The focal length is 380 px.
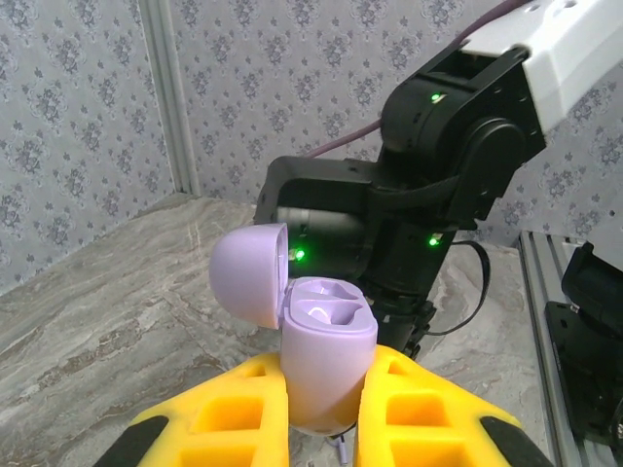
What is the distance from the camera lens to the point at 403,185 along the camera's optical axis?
21.8 cm

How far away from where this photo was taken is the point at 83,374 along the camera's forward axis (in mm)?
422

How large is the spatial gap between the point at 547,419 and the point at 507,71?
355 millimetres

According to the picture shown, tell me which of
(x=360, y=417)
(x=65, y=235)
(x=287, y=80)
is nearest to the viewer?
(x=360, y=417)

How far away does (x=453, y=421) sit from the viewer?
6.1 centimetres

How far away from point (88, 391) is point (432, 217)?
15.85 inches

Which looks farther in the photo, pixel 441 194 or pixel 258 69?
pixel 258 69

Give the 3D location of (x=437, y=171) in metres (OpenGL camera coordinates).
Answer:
(0.064, 0.033, -0.202)

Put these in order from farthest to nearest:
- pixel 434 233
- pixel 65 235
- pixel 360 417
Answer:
pixel 65 235
pixel 434 233
pixel 360 417

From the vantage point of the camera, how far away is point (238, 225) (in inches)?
28.48

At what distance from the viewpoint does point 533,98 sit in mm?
200

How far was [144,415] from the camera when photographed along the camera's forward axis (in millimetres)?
62

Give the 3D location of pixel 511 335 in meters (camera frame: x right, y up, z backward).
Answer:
(0.243, -0.126, -0.472)

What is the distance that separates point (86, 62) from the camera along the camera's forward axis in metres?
0.640

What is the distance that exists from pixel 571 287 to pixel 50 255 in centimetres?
74.6

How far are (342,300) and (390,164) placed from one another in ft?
0.588

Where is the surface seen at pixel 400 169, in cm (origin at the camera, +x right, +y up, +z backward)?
(5.3, 4.1, -24.1)

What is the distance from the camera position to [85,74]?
64.2 centimetres

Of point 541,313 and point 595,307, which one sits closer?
point 595,307

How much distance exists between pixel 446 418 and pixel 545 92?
0.200m

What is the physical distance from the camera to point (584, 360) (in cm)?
40.8

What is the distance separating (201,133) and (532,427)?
78.6 centimetres

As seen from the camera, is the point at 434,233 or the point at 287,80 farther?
the point at 287,80
